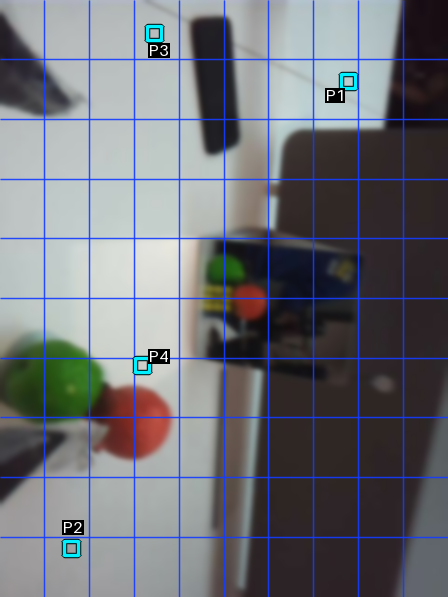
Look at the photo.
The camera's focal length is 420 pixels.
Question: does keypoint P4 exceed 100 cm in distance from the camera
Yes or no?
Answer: No

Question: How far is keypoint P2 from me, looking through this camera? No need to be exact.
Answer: 54 cm

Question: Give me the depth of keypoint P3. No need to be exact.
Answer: 48 cm

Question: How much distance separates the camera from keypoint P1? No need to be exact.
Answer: 100 cm

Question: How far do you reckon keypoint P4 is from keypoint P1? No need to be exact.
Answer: 85 cm

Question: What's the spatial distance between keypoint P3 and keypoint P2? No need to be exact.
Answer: 63 cm

